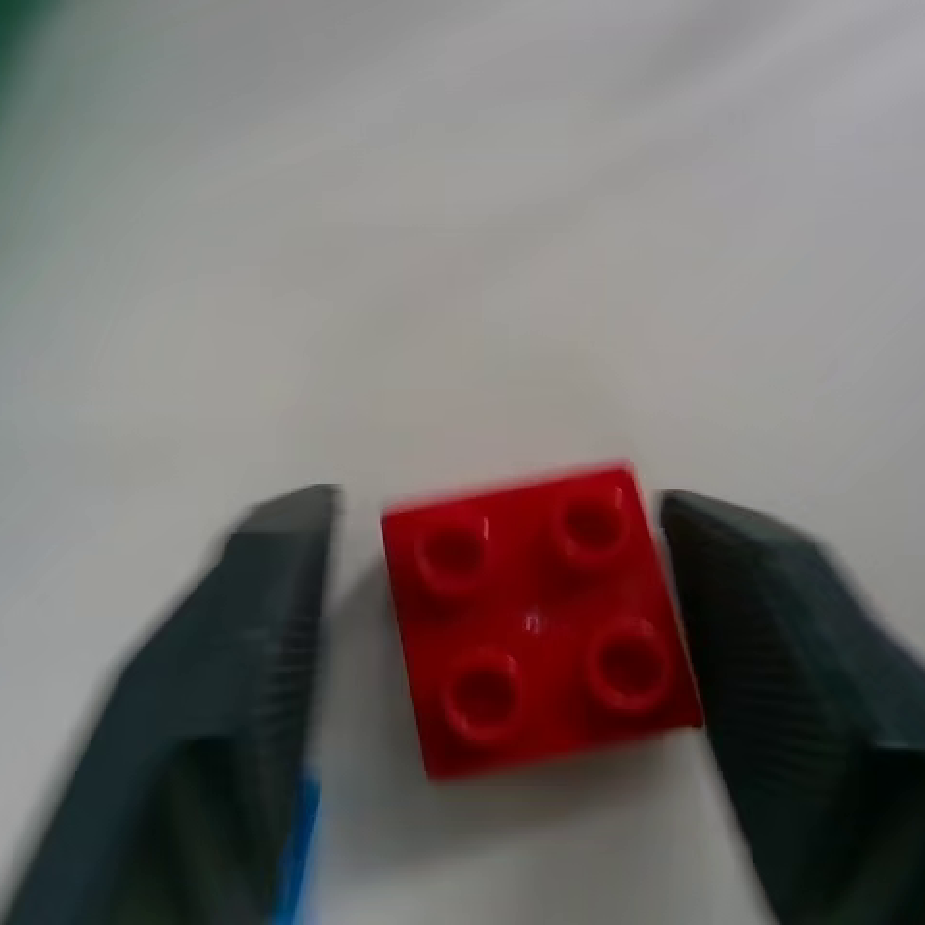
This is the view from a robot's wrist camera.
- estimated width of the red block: 3 centimeters
